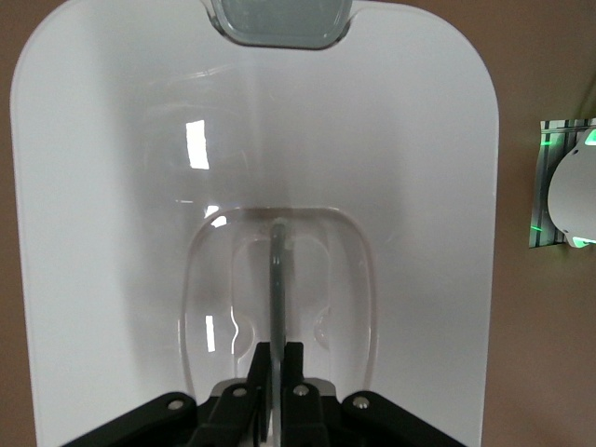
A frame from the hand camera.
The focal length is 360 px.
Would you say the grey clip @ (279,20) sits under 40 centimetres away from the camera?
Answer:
Yes
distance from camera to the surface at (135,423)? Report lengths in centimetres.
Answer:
Approx. 10.0 centimetres
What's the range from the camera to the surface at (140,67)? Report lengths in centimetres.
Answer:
Approx. 16.3 centimetres
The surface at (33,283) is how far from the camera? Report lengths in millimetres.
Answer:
Approx. 163 millimetres
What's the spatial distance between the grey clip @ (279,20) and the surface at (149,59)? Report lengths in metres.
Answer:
Approx. 0.063 metres
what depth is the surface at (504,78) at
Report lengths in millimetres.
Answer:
Approx. 488 millimetres
